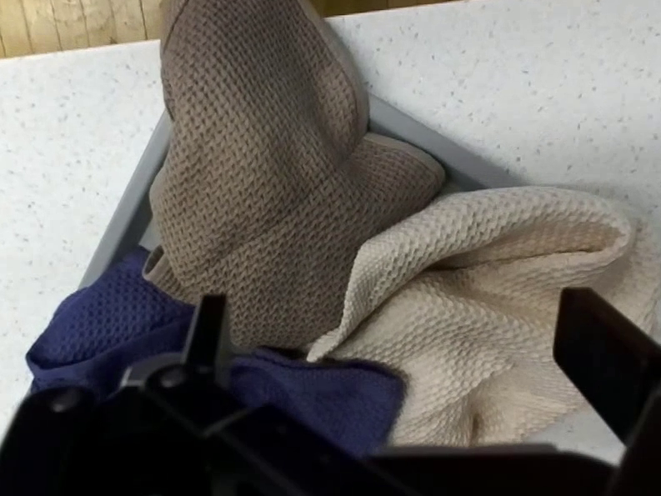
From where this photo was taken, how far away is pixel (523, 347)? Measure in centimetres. 34.6 centimetres
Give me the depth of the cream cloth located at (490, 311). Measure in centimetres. 34.4 centimetres
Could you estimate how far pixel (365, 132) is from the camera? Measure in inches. 14.0 inches
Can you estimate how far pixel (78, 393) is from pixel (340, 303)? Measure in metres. 0.245 metres
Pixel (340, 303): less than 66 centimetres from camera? yes
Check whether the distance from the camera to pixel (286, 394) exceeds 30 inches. no
